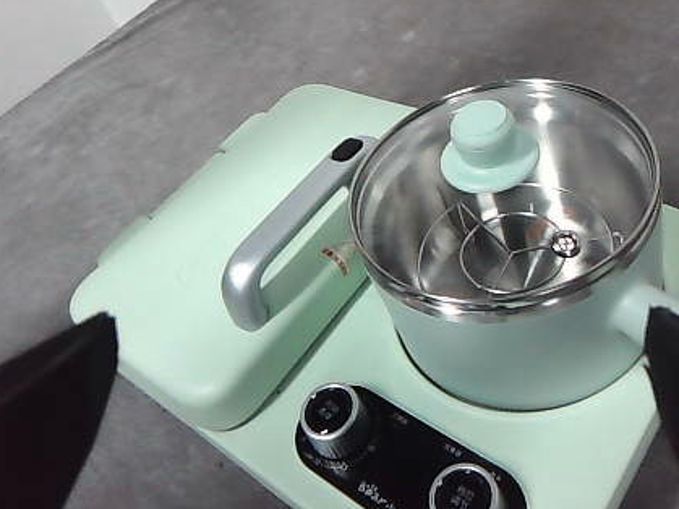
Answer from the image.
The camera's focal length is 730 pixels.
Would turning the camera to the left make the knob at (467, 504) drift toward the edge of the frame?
yes
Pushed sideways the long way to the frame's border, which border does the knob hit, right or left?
left
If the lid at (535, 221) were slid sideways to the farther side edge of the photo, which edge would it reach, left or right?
left
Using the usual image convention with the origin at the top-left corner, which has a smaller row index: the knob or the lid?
the lid
